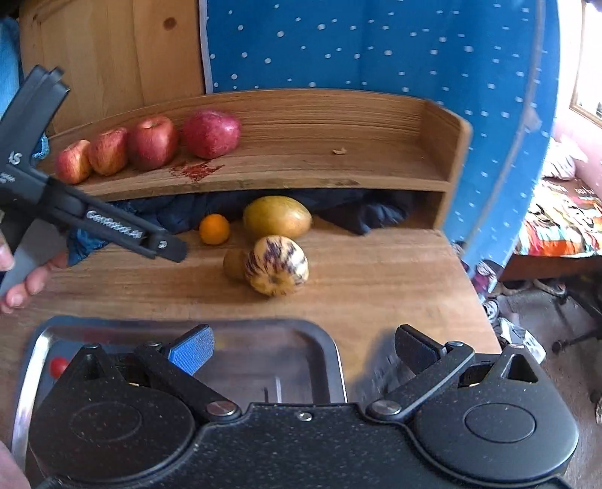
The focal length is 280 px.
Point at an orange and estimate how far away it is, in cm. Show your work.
Pixel: (214, 228)
Edge pixels: (214, 213), (214, 245)
Size in the image = 245 − 213 = 32 px
True size ≈ 3.4 cm
Depth = focal length × true size / size in the image = 280 × 3.4 / 32 = 29.8 cm
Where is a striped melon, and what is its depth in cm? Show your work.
Pixel: (276, 266)
Edge pixels: (245, 265), (307, 265)
Size in the image = 307 − 245 = 62 px
True size ≈ 5.1 cm
Depth = focal length × true size / size in the image = 280 × 5.1 / 62 = 23.0 cm
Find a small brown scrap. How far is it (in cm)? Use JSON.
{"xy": [339, 152], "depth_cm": 31.3}
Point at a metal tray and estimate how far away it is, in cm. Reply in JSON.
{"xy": [331, 350], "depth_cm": 19.9}
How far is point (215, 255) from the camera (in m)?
0.290
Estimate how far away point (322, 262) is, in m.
0.283
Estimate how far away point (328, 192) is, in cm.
30.6
